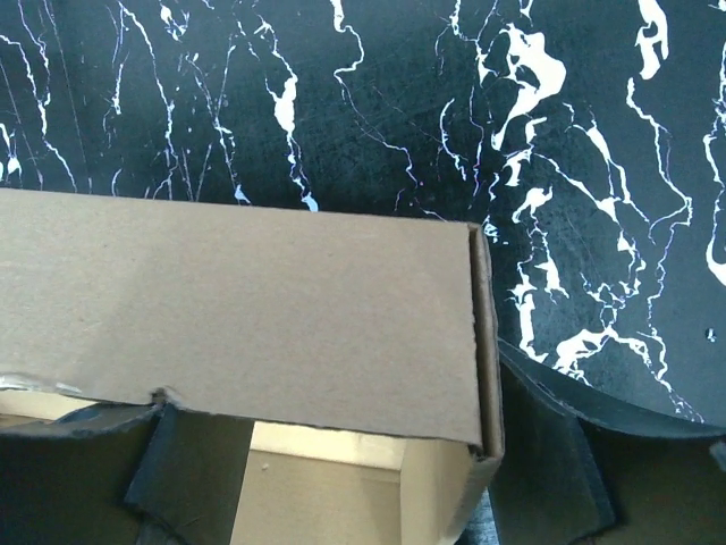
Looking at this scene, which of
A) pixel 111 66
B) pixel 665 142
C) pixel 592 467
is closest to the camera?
pixel 592 467

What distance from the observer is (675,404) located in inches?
8.68

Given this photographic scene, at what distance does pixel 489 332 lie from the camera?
95 millimetres

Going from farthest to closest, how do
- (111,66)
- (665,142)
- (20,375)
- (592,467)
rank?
1. (111,66)
2. (665,142)
3. (20,375)
4. (592,467)

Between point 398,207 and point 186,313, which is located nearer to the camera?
point 186,313

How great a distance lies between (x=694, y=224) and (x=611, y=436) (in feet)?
0.649

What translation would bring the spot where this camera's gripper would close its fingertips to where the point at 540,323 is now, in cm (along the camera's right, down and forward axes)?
(9.0, 0.4, 7.7)

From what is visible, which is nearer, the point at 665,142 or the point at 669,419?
the point at 669,419

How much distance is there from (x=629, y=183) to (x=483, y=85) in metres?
0.084

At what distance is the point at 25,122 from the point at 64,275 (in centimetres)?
22.4

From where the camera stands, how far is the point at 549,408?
80 mm

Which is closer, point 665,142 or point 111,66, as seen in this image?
point 665,142

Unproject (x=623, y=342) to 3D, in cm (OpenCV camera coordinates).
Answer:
(12.8, 3.3, 22.1)

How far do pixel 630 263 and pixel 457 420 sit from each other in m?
0.178

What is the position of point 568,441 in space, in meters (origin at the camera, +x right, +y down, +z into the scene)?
(0.033, 0.027, 0.072)

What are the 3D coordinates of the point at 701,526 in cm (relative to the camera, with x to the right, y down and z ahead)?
(3.7, 2.8, 4.9)

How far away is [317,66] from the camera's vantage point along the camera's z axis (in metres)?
0.228

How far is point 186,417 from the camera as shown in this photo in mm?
85

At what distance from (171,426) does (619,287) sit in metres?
0.212

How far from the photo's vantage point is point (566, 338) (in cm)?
22.5

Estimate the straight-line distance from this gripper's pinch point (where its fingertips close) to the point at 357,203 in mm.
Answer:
102

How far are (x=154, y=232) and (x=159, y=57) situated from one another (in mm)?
182

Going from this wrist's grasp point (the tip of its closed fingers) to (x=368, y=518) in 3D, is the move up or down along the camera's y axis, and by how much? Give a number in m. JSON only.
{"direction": "down", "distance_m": 0.098}

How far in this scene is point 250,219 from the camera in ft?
0.365

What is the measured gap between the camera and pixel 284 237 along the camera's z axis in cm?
10.8

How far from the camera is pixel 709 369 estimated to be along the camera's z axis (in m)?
0.216

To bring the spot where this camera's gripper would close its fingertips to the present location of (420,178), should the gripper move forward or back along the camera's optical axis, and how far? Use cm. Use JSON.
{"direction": "forward", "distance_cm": 7.8}
